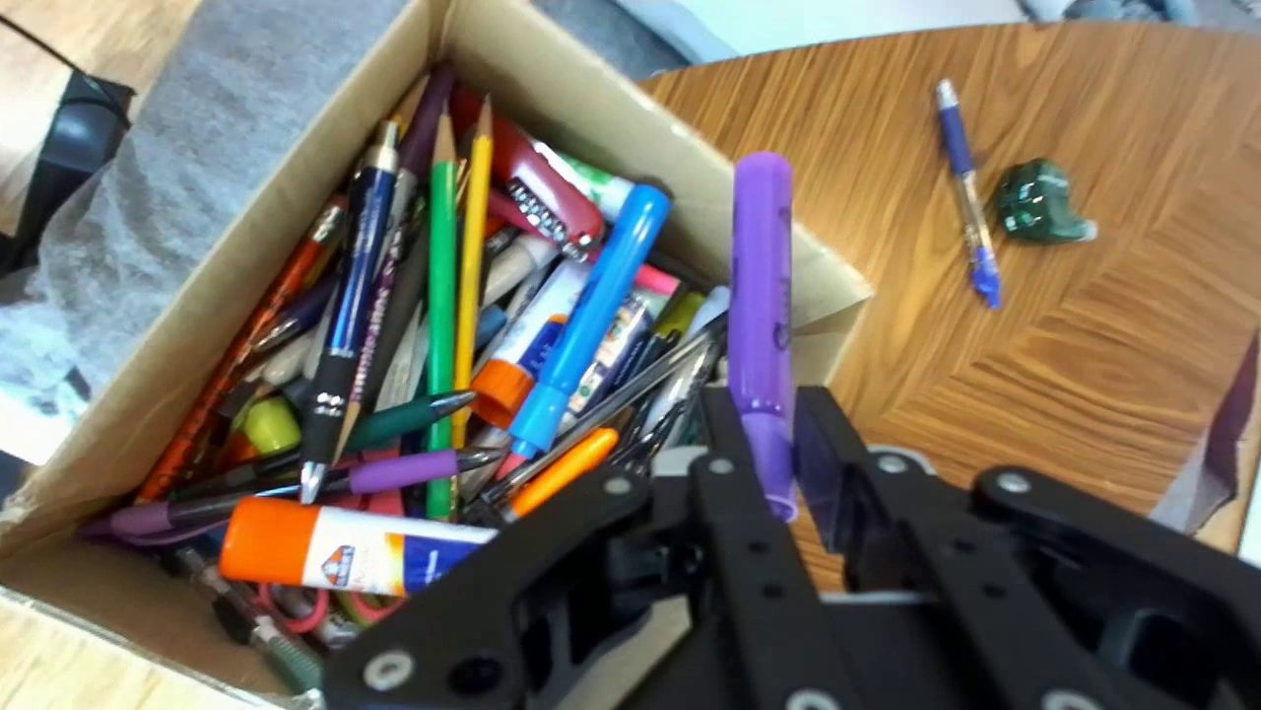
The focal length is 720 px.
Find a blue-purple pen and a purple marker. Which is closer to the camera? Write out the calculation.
Blue-purple pen: pixel (961, 174), depth ≈ 44.1 cm
Purple marker: pixel (762, 285), depth ≈ 18.5 cm
Depths: 18.5 < 44.1
Closer: purple marker
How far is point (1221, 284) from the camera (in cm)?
53.5
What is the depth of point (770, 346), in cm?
17.7
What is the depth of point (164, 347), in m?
0.21
